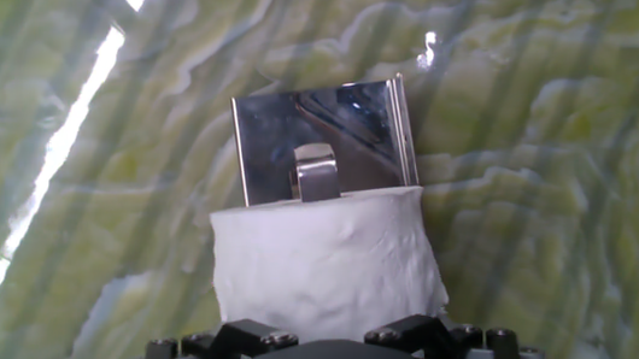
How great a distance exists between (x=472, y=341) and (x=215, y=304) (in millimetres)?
196

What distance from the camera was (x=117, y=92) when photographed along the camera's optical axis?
323 mm

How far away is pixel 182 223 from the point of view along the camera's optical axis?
1.049ft

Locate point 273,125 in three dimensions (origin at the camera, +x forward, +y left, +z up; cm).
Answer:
(31.4, 2.7, 3.1)

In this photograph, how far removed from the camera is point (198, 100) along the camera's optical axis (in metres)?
0.324

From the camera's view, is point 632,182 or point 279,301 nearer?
point 279,301

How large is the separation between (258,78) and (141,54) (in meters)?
0.070

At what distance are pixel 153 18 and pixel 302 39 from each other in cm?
8.8

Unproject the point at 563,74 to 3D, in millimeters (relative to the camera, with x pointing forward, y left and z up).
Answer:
(327, -149, 64)

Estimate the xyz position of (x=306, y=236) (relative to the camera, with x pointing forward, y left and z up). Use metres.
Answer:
(0.180, 0.004, -0.019)

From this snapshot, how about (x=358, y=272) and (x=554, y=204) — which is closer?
(x=358, y=272)

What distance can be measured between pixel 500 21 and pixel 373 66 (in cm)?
8.4

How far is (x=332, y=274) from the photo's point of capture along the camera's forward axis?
0.583 ft

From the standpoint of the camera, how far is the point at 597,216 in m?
0.323

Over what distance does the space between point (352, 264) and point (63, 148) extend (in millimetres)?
218

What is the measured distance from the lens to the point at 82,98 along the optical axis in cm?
32.3

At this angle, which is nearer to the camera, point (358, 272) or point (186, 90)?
point (358, 272)

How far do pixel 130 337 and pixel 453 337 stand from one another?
22.2 centimetres

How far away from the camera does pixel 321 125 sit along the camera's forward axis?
0.315m

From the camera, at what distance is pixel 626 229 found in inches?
12.71

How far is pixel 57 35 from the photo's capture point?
0.324 metres
